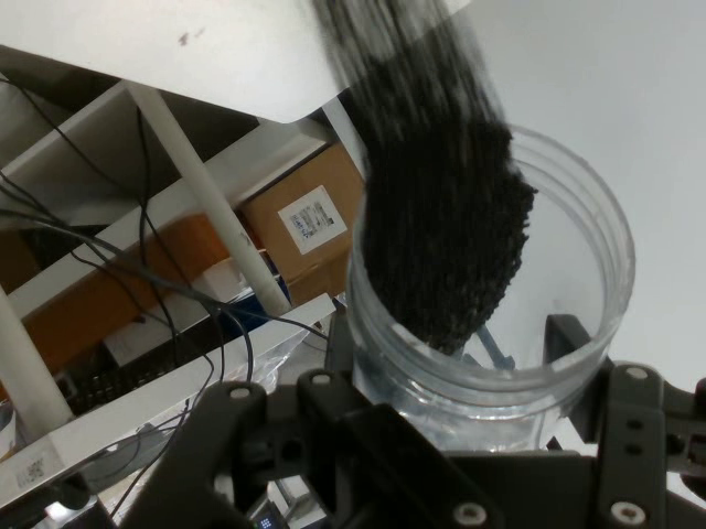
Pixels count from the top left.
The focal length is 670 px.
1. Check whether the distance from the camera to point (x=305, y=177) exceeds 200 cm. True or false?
false
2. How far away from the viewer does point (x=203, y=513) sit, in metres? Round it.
approximately 0.10 m
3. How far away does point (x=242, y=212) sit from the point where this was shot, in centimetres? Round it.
approximately 131 cm
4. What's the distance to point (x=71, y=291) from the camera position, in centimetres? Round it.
approximately 120 cm
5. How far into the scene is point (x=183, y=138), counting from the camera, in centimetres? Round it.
approximately 108 cm
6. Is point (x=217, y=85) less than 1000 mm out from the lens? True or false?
true
